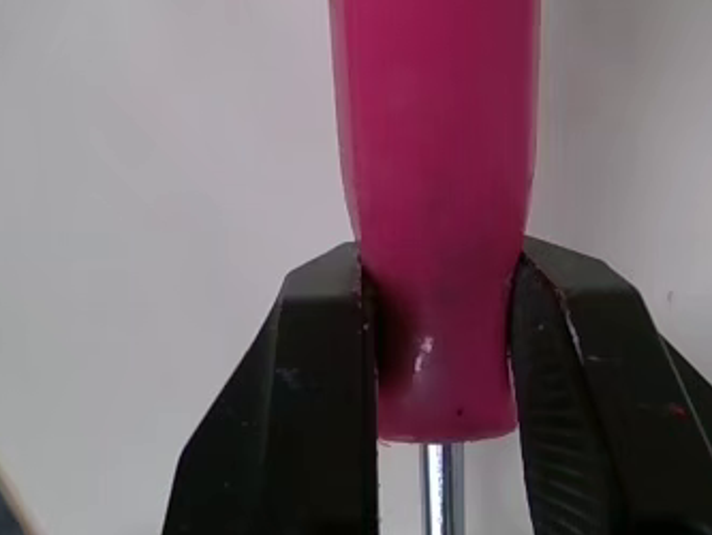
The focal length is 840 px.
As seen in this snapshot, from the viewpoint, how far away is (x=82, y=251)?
0.460ft

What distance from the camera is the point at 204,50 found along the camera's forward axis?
0.128 meters

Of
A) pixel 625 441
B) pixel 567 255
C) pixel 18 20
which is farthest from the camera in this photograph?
pixel 18 20

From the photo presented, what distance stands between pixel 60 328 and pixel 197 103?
0.046 m

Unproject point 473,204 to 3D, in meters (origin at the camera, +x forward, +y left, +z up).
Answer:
(0.082, -0.012, 0.006)

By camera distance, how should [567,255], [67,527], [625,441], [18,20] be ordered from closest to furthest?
[625,441] < [567,255] < [18,20] < [67,527]

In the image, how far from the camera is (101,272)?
0.462 feet

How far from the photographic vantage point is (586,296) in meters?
0.076

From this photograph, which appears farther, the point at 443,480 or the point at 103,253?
the point at 103,253

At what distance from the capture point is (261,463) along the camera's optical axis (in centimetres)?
6.5

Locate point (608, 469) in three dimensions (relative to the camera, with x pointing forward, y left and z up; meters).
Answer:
(0.063, -0.019, -0.015)

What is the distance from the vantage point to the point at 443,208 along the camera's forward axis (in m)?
0.082

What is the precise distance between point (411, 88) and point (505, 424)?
3.9 cm

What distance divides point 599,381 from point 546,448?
0.012 meters

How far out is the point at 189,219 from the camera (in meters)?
0.136

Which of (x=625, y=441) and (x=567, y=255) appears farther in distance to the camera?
(x=567, y=255)

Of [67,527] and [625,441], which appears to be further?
[67,527]

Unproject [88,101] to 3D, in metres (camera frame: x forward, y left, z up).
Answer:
(0.133, 0.043, 0.027)

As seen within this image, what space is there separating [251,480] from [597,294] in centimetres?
3.5

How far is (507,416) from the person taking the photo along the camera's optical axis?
0.094 m

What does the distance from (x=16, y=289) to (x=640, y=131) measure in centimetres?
10.5

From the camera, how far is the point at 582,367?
69mm

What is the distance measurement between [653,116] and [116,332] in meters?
0.093
